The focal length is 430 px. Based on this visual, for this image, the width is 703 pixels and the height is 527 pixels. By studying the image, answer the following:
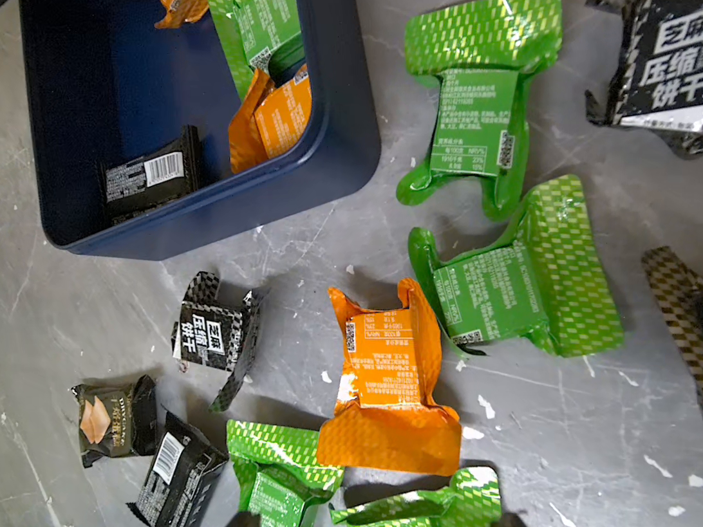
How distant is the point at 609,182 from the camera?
18.1 cm

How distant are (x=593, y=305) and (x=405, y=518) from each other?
0.391ft

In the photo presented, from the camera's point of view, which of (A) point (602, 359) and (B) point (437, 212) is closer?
(A) point (602, 359)

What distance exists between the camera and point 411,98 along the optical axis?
22.2 cm

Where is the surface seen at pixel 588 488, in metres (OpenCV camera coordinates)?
(0.100, 0.089, 0.175)

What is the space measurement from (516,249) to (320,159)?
89 mm

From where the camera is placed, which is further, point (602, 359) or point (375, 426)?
point (375, 426)

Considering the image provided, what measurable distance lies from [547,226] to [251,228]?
0.519 feet

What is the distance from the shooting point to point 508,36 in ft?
0.607

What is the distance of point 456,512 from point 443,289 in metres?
0.095

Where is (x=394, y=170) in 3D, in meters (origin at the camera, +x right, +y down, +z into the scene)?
(0.023, -0.044, 0.223)

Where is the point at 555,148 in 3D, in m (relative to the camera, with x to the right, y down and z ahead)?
(0.090, -0.046, 0.191)

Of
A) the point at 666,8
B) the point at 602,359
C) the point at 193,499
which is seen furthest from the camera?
the point at 193,499

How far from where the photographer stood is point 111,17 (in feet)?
1.052

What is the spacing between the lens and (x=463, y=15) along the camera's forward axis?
0.635ft

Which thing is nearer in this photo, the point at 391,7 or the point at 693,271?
the point at 693,271

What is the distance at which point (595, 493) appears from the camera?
0.571 feet

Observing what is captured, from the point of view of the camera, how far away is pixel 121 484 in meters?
0.296

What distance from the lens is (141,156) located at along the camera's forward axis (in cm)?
30.2

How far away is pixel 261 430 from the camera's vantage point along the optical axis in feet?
0.750

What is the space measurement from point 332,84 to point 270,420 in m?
0.169

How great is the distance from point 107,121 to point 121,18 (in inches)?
2.97

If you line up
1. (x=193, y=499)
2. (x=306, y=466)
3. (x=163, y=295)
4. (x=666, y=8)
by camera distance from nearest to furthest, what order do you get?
(x=666, y=8), (x=306, y=466), (x=193, y=499), (x=163, y=295)
